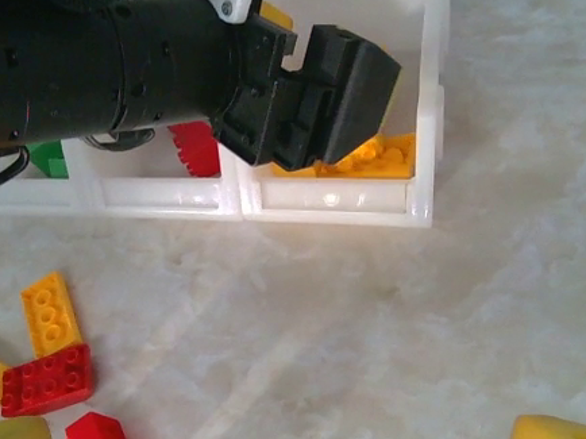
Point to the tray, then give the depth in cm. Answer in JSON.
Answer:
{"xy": [332, 203], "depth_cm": 32.9}

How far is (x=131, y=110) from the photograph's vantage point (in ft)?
0.66

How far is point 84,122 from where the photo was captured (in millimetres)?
191

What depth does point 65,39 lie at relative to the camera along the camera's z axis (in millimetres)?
175

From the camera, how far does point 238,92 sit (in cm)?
23.7

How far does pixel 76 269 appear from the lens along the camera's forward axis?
0.40m

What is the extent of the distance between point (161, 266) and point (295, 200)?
117mm

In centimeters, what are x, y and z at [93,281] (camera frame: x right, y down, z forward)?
(-14.9, 4.7, 39.1)

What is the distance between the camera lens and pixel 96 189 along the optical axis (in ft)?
1.23

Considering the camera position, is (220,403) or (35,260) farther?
(35,260)

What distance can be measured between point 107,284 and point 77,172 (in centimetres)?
8.4

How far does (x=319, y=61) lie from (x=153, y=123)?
77mm

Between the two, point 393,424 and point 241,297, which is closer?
point 393,424

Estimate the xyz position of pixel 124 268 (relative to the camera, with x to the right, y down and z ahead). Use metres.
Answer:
(-0.125, 0.036, 0.391)

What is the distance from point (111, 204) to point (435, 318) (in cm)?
23.4

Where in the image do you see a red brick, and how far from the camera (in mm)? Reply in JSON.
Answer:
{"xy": [197, 149], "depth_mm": 387}

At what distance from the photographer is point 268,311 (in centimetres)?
34.3

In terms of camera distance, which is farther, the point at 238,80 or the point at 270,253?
the point at 270,253

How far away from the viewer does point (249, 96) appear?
23.3cm
